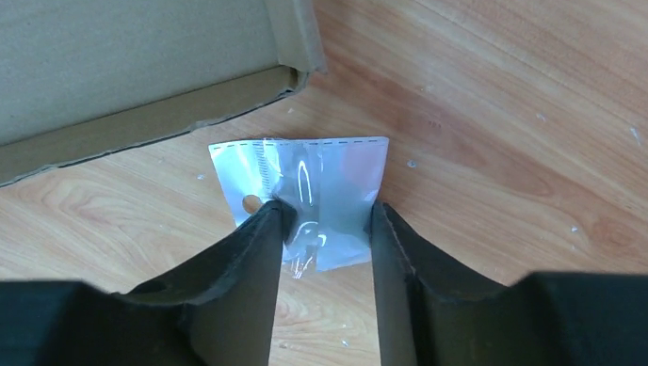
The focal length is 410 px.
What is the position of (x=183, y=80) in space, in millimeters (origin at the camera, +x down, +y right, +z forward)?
(-34, -46, 130)

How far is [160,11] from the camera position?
12.0cm

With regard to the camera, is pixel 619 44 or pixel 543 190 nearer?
pixel 619 44

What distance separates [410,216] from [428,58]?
0.059m

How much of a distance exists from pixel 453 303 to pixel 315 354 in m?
0.158

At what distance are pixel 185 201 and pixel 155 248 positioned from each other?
0.089ft

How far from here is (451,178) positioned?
0.144 meters

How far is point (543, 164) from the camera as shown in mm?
140

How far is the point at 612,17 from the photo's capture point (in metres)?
0.117

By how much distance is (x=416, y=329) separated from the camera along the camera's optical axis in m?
0.066

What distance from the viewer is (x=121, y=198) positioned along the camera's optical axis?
0.153 metres

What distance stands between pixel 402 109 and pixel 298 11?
47 millimetres

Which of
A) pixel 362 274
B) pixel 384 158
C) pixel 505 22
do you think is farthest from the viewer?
pixel 362 274

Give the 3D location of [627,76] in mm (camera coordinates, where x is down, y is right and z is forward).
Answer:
(-34, 96, 125)

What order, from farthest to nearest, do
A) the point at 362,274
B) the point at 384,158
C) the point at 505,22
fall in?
the point at 362,274 > the point at 384,158 > the point at 505,22

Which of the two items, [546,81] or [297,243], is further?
[297,243]

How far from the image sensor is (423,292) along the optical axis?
6.8 centimetres

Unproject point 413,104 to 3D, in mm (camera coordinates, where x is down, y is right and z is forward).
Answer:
(-26, 29, 132)

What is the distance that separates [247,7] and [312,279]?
107 mm

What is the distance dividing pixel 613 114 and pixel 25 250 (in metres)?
0.227

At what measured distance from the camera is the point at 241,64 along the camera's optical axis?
0.127 meters

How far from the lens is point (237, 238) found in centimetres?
10.6

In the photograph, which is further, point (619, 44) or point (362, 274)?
point (362, 274)
